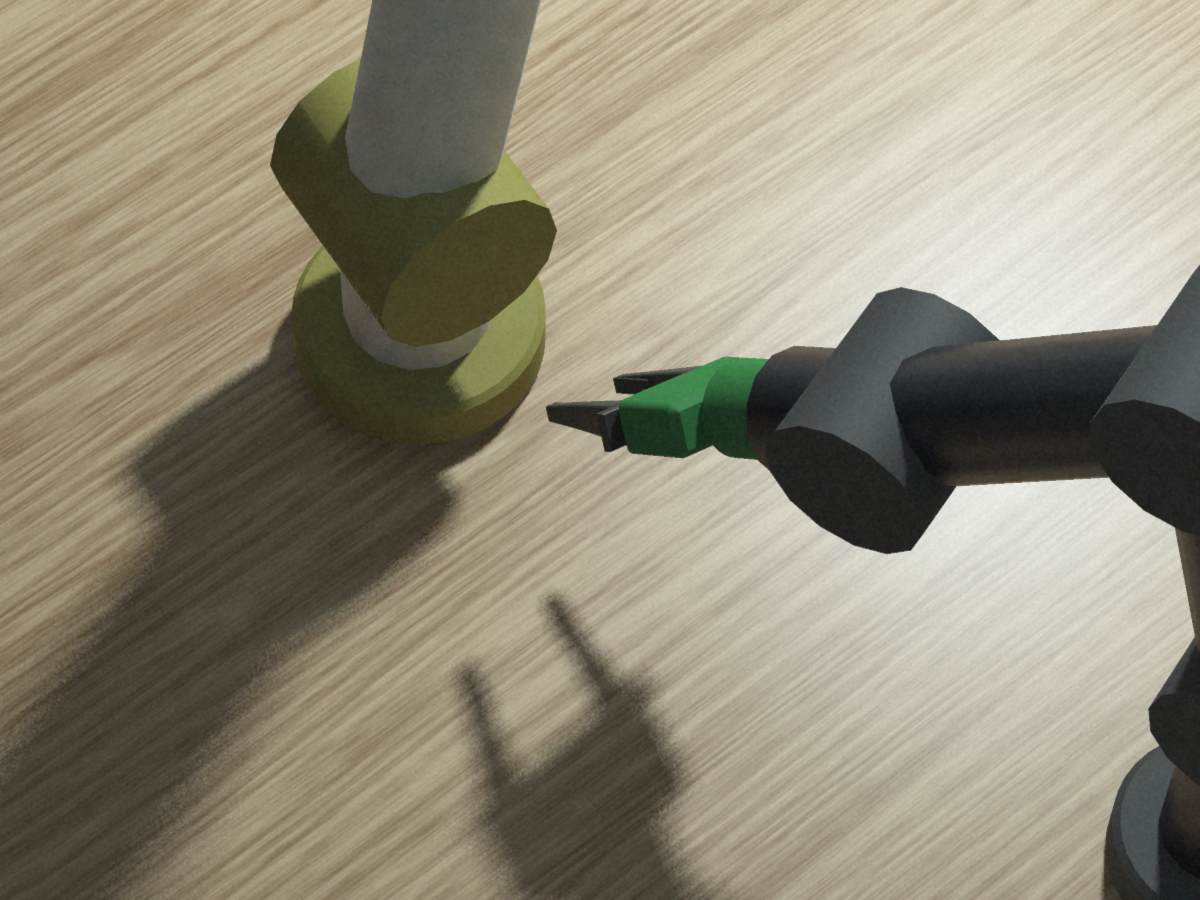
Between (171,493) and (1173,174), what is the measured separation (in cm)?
62.3

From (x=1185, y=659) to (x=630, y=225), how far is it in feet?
1.734

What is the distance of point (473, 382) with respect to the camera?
6.831ft

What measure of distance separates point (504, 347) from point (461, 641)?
0.175m

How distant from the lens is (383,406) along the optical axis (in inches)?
81.63

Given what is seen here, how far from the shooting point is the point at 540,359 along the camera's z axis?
2.118m

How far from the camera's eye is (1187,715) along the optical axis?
5.838 ft

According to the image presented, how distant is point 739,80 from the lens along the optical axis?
2.241 meters

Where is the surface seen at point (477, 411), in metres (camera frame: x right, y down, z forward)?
(-0.069, -0.022, 2.084)

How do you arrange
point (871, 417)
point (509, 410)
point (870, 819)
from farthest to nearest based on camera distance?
point (509, 410) > point (870, 819) > point (871, 417)

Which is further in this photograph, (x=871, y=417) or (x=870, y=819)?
(x=870, y=819)

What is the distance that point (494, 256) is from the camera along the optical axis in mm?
1992

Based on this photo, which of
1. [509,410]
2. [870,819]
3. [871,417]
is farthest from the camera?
[509,410]

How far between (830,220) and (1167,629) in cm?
32.5

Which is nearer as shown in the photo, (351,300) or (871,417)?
(871,417)

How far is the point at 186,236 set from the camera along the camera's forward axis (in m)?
2.175

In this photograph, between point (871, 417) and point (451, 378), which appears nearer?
point (871, 417)

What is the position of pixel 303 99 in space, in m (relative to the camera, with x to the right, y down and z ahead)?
(-0.159, -0.188, 1.997)

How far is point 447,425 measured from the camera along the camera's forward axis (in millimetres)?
2084

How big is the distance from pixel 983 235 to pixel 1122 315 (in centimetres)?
9.6

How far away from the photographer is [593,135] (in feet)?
7.275

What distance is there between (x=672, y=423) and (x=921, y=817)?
0.270m

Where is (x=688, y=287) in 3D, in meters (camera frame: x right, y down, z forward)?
(0.051, -0.094, 2.160)
